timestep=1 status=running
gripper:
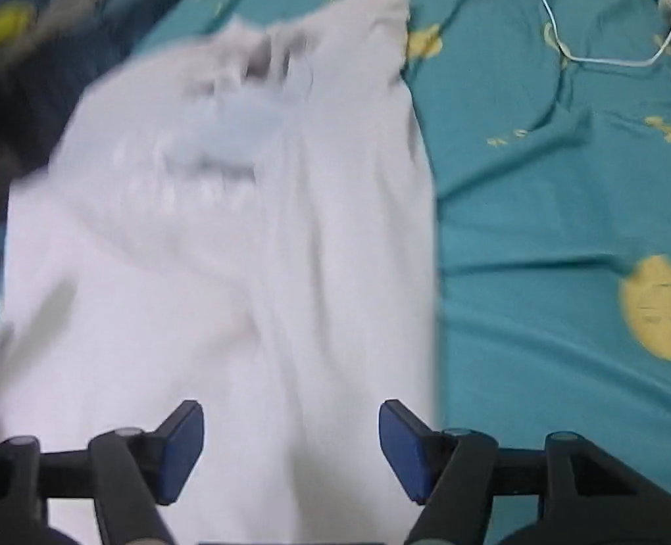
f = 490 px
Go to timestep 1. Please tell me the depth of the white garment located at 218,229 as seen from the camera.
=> about 354 millimetres
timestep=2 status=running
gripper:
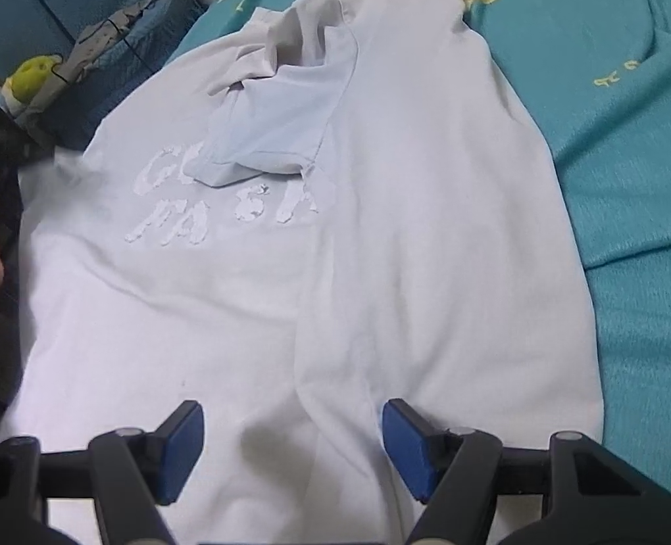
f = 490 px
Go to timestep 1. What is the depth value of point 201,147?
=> about 414 millimetres
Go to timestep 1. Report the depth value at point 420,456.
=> about 102 millimetres
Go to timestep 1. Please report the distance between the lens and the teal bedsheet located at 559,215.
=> about 319 millimetres
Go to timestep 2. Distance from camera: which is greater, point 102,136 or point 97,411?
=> point 102,136
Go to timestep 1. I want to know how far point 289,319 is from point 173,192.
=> about 192 millimetres
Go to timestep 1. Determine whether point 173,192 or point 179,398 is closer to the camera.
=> point 179,398
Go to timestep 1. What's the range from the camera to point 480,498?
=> about 70 millimetres
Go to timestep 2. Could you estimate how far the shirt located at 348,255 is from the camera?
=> about 210 millimetres
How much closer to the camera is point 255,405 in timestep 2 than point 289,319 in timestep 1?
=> 77 millimetres
